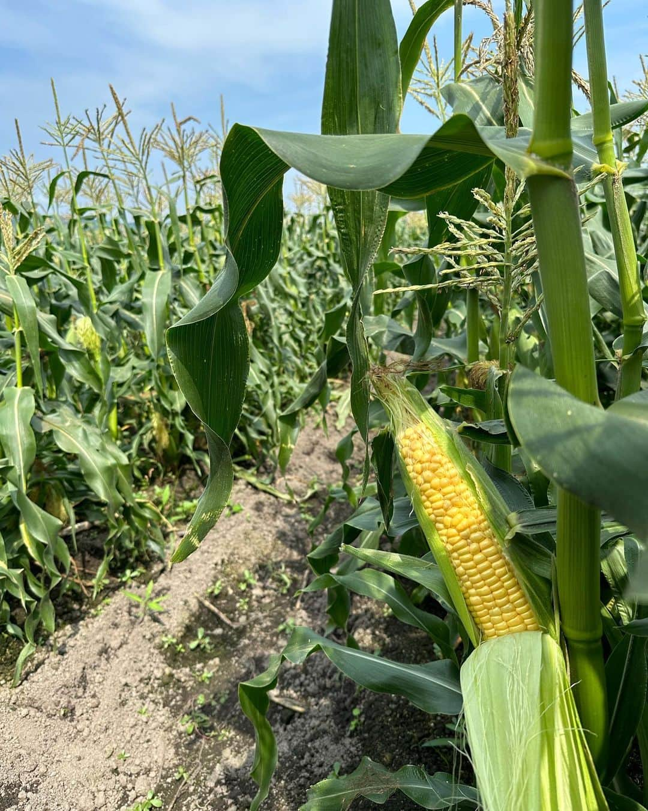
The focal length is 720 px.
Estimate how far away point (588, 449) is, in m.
0.295
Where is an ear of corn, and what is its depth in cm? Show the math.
Position in the image: (461, 521)
Opposite edges: (388, 375), (516, 630)
Apparent size = sqrt((516 - 388)^2 + (630 - 375)^2) = 285 px
True size ≈ 18.4 cm
Distance = focal length * true size / apparent size = 720 * 18.4 / 285 = 46.5 cm
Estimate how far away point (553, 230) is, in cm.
34.9
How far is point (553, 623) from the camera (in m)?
0.434
